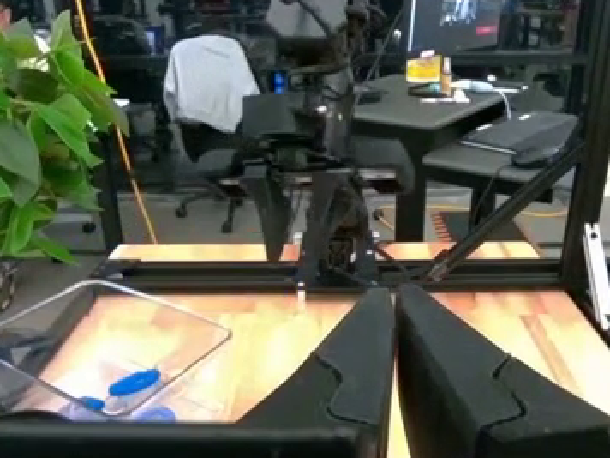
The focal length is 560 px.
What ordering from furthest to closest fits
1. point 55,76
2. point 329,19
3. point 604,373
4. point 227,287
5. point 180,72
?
point 180,72 > point 227,287 > point 604,373 > point 329,19 > point 55,76

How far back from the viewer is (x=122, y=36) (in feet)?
11.61

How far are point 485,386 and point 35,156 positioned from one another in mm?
282

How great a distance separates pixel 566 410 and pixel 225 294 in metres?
0.82

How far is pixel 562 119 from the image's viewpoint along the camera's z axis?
1.49 metres

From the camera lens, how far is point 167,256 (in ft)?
3.20

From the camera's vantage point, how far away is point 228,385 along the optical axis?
664 millimetres

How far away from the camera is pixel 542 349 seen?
2.258ft

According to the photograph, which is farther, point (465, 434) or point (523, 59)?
point (523, 59)

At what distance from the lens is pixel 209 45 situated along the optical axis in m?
2.98

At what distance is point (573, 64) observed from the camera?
328.9cm

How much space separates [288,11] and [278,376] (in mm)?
423

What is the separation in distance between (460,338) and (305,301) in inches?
30.06

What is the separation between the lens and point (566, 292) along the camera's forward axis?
0.81m

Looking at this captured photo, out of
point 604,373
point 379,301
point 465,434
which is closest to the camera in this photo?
point 465,434

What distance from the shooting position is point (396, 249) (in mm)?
956

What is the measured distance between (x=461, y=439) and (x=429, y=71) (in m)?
1.44

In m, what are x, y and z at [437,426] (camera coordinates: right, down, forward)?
(0.018, 0.026, 0.073)

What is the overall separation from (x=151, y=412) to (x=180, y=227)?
8.308ft

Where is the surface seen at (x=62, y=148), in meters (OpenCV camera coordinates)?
(-0.138, -0.046, 0.326)

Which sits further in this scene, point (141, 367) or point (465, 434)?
point (141, 367)

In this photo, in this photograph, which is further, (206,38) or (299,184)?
(206,38)

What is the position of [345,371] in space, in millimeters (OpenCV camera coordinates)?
(5, 18, 69)
